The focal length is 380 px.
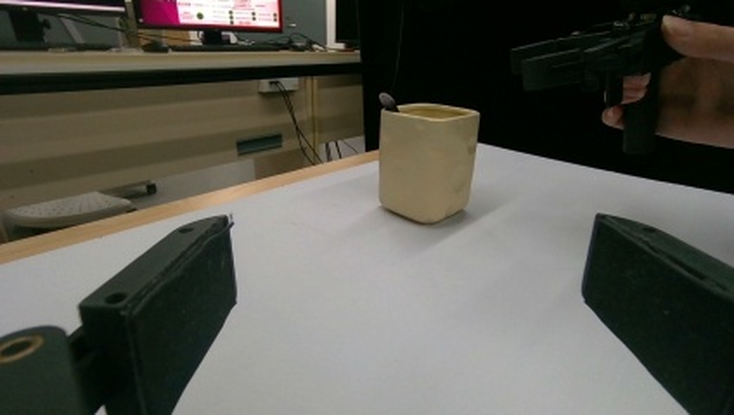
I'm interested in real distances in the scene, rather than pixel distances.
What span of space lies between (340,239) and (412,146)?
113 mm

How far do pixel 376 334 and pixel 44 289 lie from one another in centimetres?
25.3

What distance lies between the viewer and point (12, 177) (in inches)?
43.10

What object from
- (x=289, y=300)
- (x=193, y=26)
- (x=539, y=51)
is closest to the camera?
(x=289, y=300)

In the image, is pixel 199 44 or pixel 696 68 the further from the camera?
pixel 199 44

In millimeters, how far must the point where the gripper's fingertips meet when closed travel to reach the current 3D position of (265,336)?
166

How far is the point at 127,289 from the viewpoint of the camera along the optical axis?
0.062m

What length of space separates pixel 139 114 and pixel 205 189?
2.732ft

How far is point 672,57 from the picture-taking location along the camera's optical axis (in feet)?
0.909

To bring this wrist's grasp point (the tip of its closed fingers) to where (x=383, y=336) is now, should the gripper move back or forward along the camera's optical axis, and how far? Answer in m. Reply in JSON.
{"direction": "forward", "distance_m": 0.129}

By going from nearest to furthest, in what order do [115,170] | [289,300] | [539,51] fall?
1. [289,300]
2. [539,51]
3. [115,170]

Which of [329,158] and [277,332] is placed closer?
[277,332]

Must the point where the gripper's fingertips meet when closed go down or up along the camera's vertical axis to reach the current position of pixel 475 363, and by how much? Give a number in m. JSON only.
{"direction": "down", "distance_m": 0.086}

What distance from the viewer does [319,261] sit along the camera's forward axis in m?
0.323

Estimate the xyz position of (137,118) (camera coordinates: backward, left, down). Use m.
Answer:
(-1.253, 0.773, -0.300)

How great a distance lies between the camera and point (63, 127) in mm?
1126

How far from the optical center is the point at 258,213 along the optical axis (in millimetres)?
411

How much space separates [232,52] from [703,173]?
147.7cm

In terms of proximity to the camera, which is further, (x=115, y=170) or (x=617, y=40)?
(x=115, y=170)

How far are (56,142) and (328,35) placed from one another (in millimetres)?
2604

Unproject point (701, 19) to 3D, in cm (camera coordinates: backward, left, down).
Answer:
(-27.1, -24.2, -13.6)

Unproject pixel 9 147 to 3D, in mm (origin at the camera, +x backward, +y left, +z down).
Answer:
(-1064, 1021, -170)

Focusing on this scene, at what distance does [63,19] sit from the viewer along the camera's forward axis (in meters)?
1.603

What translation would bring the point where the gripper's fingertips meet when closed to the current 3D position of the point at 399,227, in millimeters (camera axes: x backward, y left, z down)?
(-270, -22, 13)

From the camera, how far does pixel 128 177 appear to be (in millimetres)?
1310

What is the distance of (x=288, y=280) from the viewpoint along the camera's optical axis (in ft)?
0.976

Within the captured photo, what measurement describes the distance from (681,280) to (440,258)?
0.870ft
